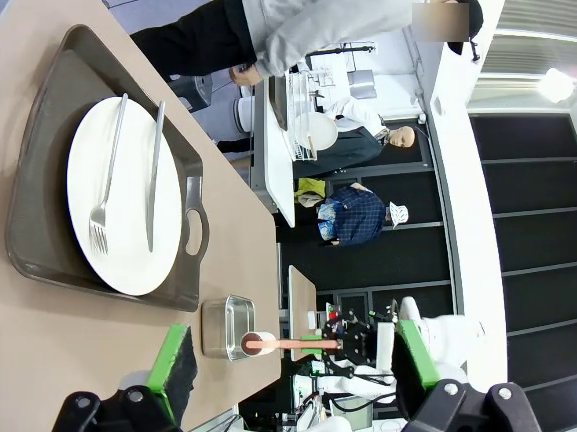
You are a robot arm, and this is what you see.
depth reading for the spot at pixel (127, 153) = 0.44m.
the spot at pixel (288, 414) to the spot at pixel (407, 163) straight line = 3.45m.
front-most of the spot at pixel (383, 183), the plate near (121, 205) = The plate near (121, 205).
